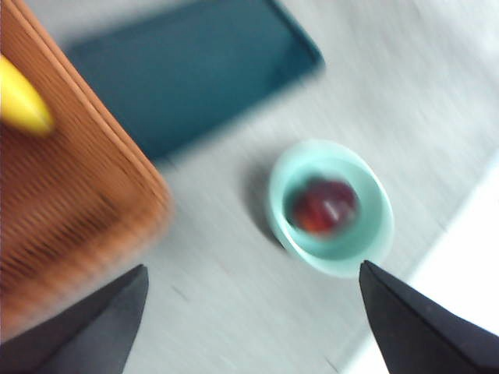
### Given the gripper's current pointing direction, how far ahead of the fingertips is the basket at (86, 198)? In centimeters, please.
Looks like 17.4 cm.

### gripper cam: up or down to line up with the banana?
In the picture, up.

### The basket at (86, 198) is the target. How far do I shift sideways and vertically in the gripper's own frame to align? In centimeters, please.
Shift 14.4 cm left and 4.3 cm down.

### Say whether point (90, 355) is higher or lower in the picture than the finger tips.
Point (90, 355) is lower in the picture.

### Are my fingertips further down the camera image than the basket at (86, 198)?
Yes.

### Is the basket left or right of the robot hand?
Left for the basket.

